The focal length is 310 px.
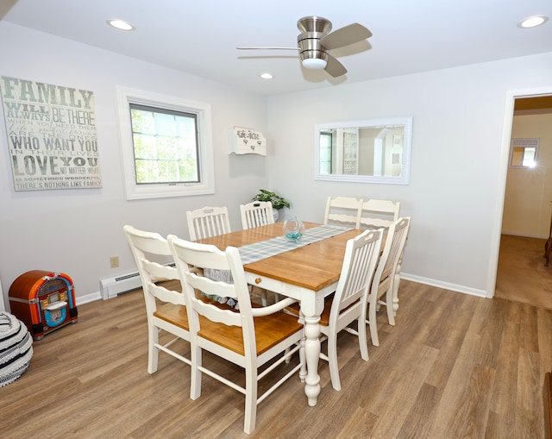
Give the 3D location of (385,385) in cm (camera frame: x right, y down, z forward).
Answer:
(68, 103, 195)

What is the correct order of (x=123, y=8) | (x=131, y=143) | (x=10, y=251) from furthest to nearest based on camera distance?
(x=131, y=143)
(x=10, y=251)
(x=123, y=8)

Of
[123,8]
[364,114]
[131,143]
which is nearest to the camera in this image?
[123,8]

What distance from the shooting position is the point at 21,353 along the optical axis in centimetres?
199

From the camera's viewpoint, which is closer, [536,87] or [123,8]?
[123,8]

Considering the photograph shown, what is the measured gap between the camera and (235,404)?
5.84 ft

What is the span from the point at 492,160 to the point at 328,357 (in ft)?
8.53

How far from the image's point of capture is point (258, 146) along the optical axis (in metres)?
4.46

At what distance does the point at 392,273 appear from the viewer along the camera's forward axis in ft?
8.43

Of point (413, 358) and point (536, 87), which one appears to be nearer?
point (413, 358)

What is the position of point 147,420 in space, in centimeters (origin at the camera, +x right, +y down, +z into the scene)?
(-69, 107, 167)

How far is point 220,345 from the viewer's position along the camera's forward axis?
5.25 feet

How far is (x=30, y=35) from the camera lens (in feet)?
8.25

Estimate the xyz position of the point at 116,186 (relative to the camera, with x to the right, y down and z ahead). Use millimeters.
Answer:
(-1610, -330, 3154)

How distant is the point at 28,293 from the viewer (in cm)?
237

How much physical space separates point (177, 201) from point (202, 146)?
79cm

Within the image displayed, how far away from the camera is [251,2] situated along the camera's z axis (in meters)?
2.01

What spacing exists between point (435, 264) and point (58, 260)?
152 inches

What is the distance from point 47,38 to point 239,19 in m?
1.67

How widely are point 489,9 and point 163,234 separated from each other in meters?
3.48

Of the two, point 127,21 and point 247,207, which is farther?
point 247,207

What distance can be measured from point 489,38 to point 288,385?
2.99 metres

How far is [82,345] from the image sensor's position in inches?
93.0
